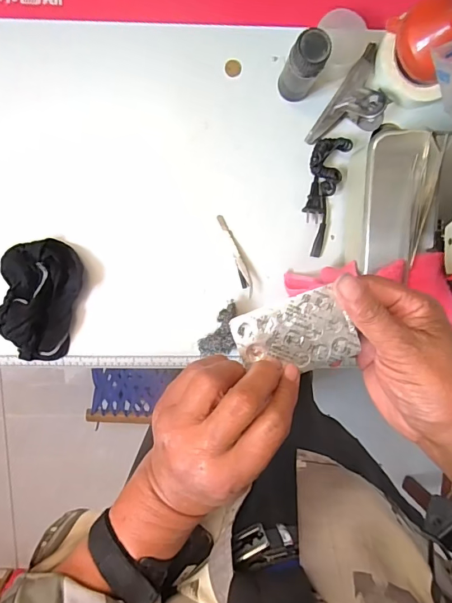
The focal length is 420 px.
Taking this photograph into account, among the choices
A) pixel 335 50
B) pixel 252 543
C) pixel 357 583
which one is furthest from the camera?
pixel 335 50

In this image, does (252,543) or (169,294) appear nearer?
(252,543)

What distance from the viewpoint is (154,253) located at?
1.961ft

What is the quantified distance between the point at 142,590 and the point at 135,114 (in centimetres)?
53.5

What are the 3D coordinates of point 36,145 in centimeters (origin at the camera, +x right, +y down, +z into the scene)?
(-26.0, -21.4, 58.2)

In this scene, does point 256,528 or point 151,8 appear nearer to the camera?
point 256,528

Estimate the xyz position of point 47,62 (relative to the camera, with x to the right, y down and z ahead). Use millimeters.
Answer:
(-236, -317, 563)

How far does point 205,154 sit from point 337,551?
47.7cm

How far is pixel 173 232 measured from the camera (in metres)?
0.592

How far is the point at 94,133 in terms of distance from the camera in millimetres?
579

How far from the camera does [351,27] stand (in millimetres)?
512

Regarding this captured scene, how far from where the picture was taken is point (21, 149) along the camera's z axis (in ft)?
1.930

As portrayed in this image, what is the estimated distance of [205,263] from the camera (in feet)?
1.953

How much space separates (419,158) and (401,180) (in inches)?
1.20

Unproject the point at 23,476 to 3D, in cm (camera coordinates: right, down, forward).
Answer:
(-68.9, 59.4, 144.2)

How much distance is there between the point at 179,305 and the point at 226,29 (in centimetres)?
36.7

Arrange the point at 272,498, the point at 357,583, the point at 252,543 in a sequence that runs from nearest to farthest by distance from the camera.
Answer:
the point at 357,583 < the point at 252,543 < the point at 272,498

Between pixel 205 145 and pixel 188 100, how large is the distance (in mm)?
61

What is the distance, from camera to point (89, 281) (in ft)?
1.915

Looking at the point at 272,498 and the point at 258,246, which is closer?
the point at 272,498

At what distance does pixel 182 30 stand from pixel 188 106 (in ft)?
0.299

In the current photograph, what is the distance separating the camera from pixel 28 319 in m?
0.530

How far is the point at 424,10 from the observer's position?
49.8cm
